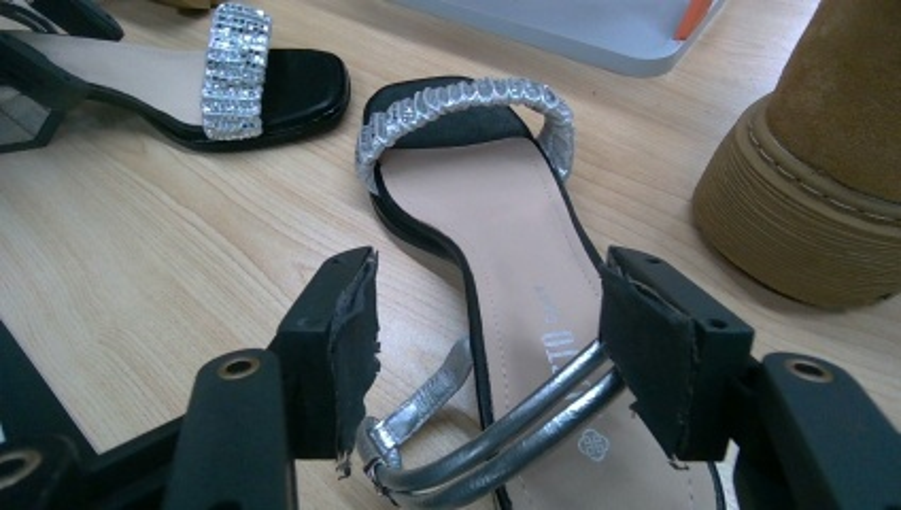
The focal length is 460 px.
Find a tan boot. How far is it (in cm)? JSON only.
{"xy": [800, 185], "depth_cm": 15.9}
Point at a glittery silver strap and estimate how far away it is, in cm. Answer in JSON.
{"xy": [243, 24], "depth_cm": 25.8}
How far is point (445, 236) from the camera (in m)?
0.18
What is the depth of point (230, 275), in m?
0.21
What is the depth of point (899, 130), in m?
0.14
